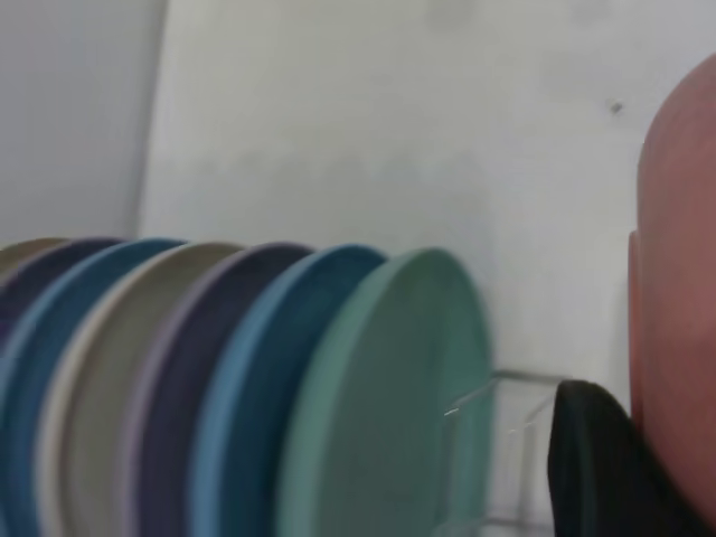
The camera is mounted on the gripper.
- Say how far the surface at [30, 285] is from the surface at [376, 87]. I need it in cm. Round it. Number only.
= 25
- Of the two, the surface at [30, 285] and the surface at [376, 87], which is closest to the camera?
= surface at [30, 285]
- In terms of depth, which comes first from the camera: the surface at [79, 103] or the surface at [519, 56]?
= surface at [519, 56]
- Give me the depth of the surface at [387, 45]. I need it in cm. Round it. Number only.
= 46
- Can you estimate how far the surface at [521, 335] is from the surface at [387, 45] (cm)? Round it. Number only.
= 21
